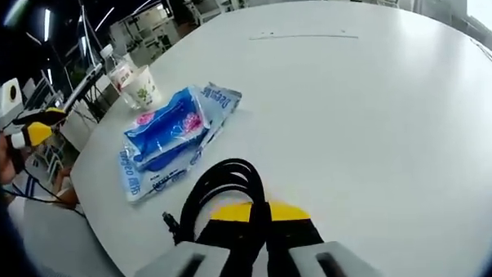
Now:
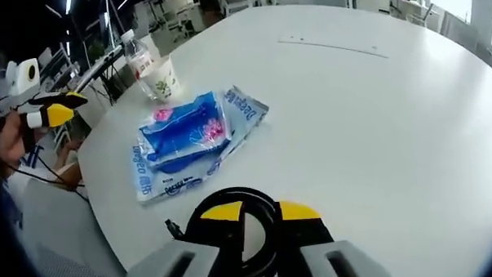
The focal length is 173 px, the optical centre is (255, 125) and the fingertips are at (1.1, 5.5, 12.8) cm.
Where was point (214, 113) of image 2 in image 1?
[191, 107]
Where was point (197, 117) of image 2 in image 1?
[176, 113]
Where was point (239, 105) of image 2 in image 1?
[215, 97]
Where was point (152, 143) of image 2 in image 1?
[137, 145]
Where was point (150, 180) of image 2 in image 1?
[138, 181]
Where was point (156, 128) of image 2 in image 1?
[139, 130]
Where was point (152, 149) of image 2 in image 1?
[137, 150]
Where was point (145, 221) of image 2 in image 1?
[137, 220]
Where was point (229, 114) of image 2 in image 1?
[207, 106]
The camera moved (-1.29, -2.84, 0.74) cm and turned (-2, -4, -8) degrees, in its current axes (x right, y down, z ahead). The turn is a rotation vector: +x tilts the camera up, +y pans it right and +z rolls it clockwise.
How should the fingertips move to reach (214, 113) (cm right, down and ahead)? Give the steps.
In image 1: (191, 107)
Lens distortion: too large to triangulate
Depth ≈ 22.4 cm
Right of the camera = (x − centre x) × depth ÷ focal length = (214 − 255) × 22.4 ÷ 173 = -5.3 cm
Down from the camera = (y − centre y) × depth ÷ focal length = (113 − 125) × 22.4 ÷ 173 = -1.6 cm
Offset = (right, down, depth) − fingertips = (-5.3, -1.6, 22.4) − (1.1, 5.5, 12.8) = (-6.4, -7.1, 9.6) cm
Would closing now pinch that exact spot? no
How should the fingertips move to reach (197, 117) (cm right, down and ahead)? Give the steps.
In image 1: (176, 113)
Lens distortion: too large to triangulate
Depth ≈ 22.2 cm
Right of the camera ≈ -7.8 cm
Down from the camera ≈ -1.1 cm
Offset = (right, down, depth) − fingertips = (-7.8, -1.1, 22.2) − (1.1, 5.5, 12.8) = (-8.9, -6.6, 9.4) cm
Would closing now pinch that exact spot? no
